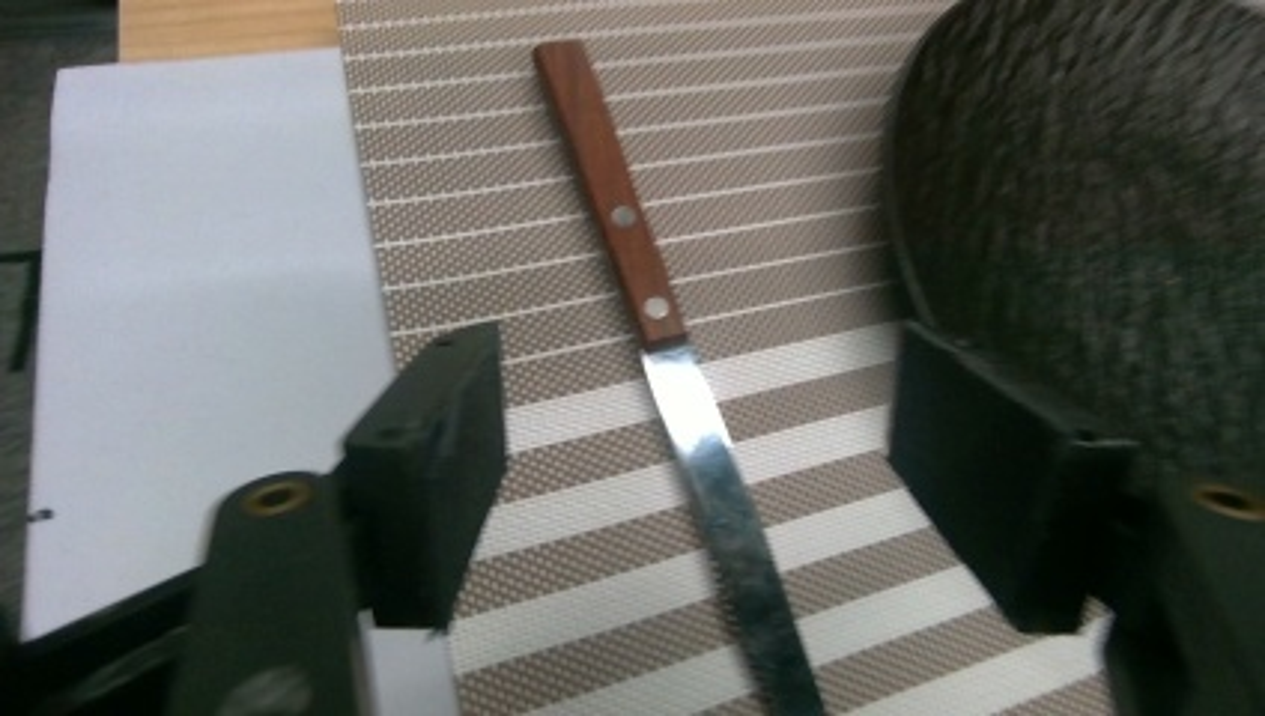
Camera-to-blade at (726, 517) range (centimeters)? Roughly is fine. Tell me briefly. -> Maybe 16 centimetres.
More than 2.4 centimetres wide: is that true of the wooden handle? -> nope
